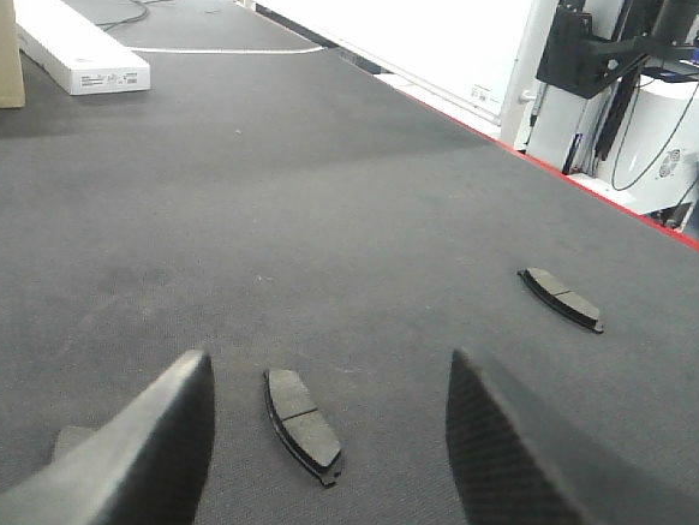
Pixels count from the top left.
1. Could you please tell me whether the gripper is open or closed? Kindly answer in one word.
Open
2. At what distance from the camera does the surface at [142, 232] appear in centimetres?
65.6
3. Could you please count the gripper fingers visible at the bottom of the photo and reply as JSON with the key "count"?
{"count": 2}
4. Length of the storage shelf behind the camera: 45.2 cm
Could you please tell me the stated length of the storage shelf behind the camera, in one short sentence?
The storage shelf's stated length is 45.2 cm.
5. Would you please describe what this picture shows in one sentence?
A gripper's two blurred fingers reach over a dark grey surface with a few grey, curved, pad-like pieces lying on it, while a white box and white equipment can be seen in the background.
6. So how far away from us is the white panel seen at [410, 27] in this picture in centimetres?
131.6
